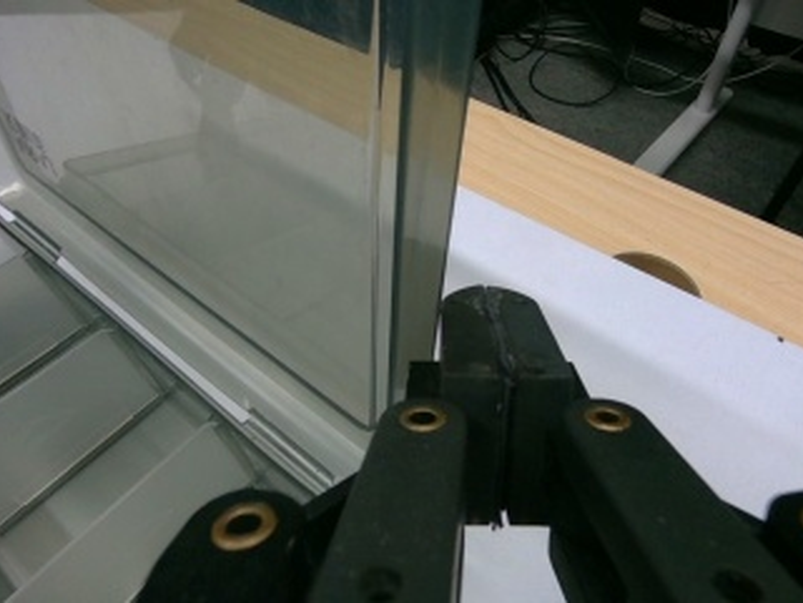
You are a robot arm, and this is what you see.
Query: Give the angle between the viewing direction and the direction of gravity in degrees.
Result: ~39 deg
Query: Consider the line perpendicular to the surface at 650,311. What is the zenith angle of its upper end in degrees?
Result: ~0 deg
